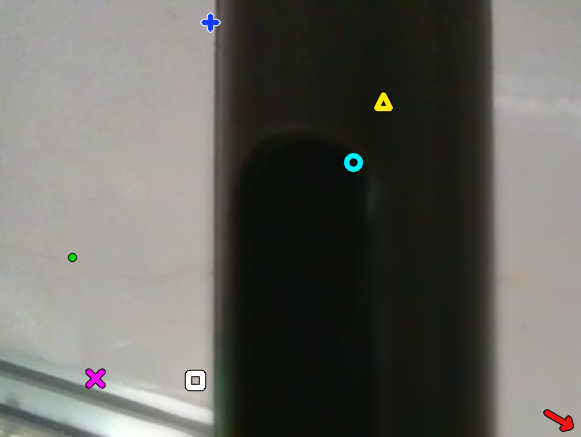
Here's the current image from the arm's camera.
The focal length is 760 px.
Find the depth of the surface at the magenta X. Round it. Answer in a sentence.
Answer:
The surface at the magenta X is at a depth of 29 cm.
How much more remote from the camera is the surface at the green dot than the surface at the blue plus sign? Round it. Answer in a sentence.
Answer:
The camera's distance to the surface at the green dot is greater than its distance to the surface at the blue plus sign by 7 cm.
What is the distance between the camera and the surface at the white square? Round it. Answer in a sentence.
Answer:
In this image, the depth of the surface at the white square is roughly 27 cm.
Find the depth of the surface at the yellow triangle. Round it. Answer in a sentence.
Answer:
From the viewpoint of this photo, the surface at the yellow triangle is 5 cm away.
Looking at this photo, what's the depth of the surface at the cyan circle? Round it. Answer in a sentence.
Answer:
The image puts the surface at the cyan circle at a depth of 6 cm.
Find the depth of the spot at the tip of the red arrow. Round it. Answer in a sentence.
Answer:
In this image, the depth of the spot at the tip of the red arrow is roughly 20 cm.
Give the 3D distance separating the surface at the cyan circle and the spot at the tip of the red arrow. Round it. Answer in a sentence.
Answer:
The real-world distance between the surface at the cyan circle and the spot at the tip of the red arrow is approximately 18 cm.
